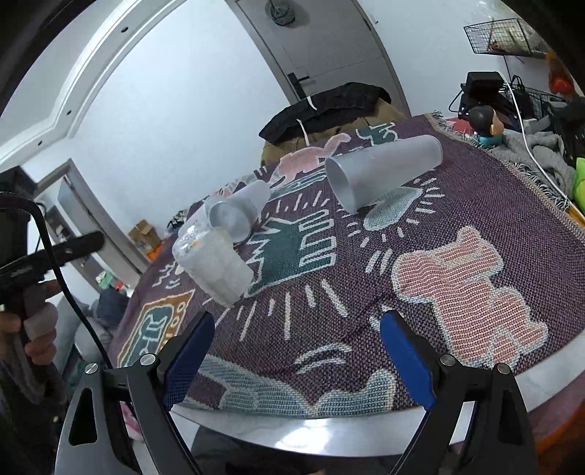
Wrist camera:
| more remote of the point at [341, 242] and the point at [221, 157] | The point at [221, 157] |
| straight-line distance the point at [388, 137] to the point at [221, 157] | 1720 mm |
| the point at [127, 357] distance from viewpoint | 303 mm |
| Distance (the point at [341, 242], the point at [268, 148]) | 641 mm |
| sensor-to-point at [268, 148] distance | 776 mm |
